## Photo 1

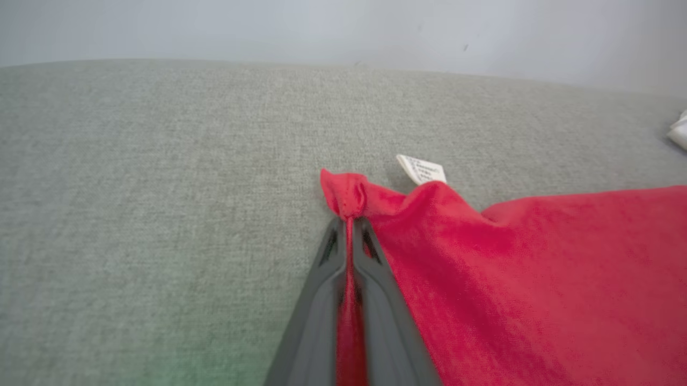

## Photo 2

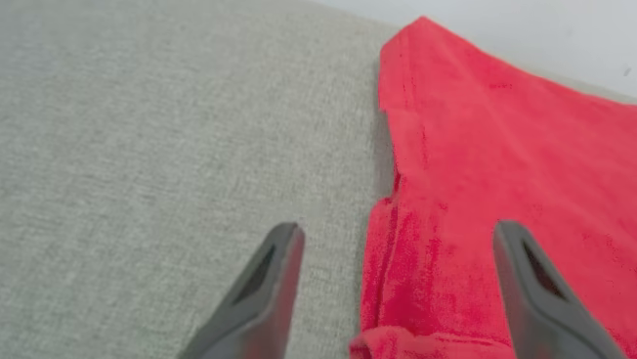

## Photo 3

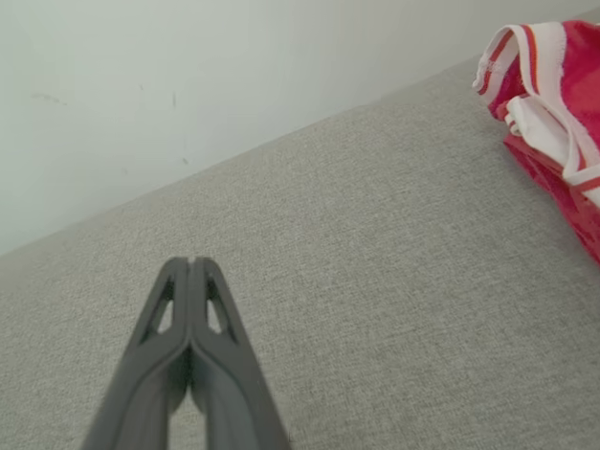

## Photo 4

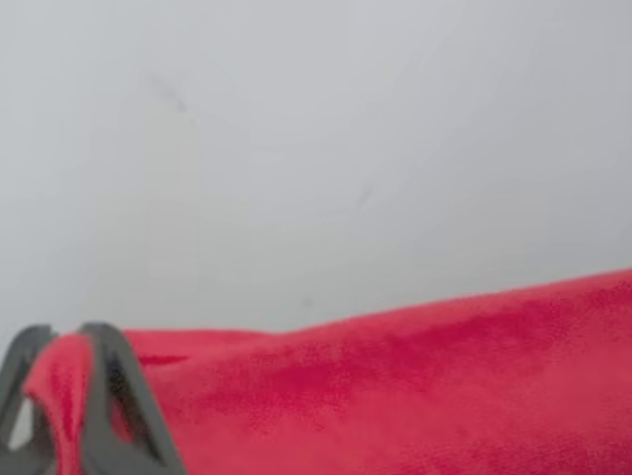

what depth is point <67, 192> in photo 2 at 6.8 in.
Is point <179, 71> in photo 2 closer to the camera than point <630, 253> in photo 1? No.
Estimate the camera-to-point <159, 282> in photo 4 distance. 22.4 in.
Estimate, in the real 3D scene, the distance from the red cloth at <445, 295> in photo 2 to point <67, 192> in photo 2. 5.1 in.
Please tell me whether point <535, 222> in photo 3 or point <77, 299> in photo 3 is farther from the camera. Point <77, 299> in photo 3.
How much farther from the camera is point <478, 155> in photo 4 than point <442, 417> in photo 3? 17.6 in.
